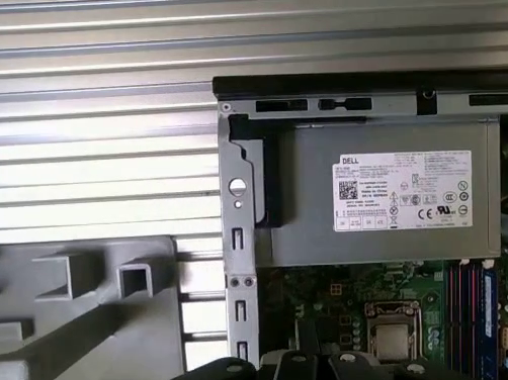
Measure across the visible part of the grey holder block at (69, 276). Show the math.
Actual size ≈ 4.0 cm
Edges: (67, 253), (71, 299)
Apparent size = sqrt((71 - 67)^2 + (299 - 253)^2) = 46 px
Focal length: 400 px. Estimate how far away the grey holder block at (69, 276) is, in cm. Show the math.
Distance from the camera = focal length * actual size / apparent size = 400 * 4.0 / 46 = 34.8 cm
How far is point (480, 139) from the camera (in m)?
0.222
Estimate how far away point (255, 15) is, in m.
0.360
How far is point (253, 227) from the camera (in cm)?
20.8
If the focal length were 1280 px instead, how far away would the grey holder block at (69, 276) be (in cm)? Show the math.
Distance from the camera = focal length * actual size / apparent size = 1280 * 4.0 / 46 = 111.3 cm
